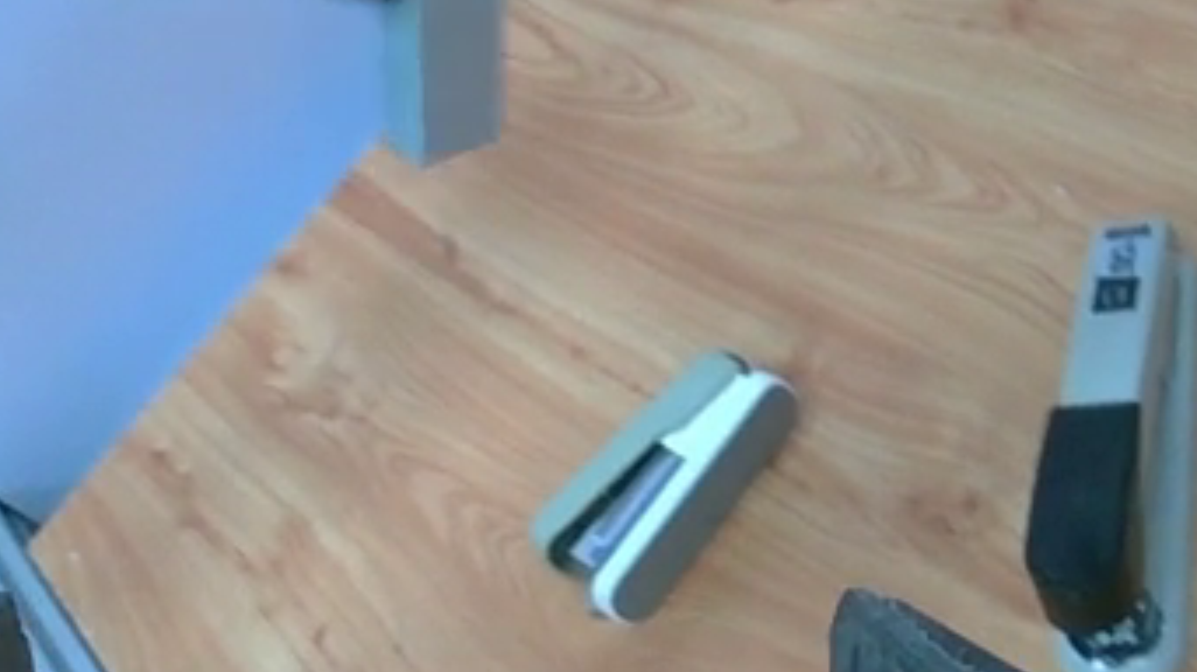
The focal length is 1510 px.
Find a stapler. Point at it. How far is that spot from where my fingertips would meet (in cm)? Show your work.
Where the fingertips would meet: at (369, 632), depth ≈ 14.9 cm
Stapler: at (635, 512), depth ≈ 54.3 cm
Ahead = object depth − fingertip depth = 54.3 − 14.9 = 39.4 cm
Right of the fingertips ≈ 8.0 cm
Down from the fingertips ≈ 0.5 cm
Distance = √(ahead² + right² + down²) = √(39.4² + 8.0² + 0.5²) = 40.2 cm
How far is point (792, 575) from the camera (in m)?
0.524
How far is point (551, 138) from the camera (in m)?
0.719
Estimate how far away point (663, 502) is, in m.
0.535
